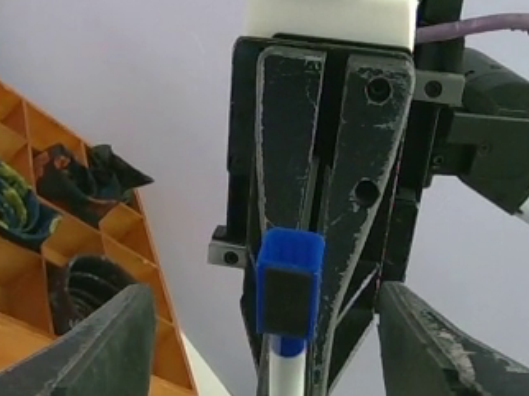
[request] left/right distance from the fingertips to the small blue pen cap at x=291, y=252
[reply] 6 mm to the right
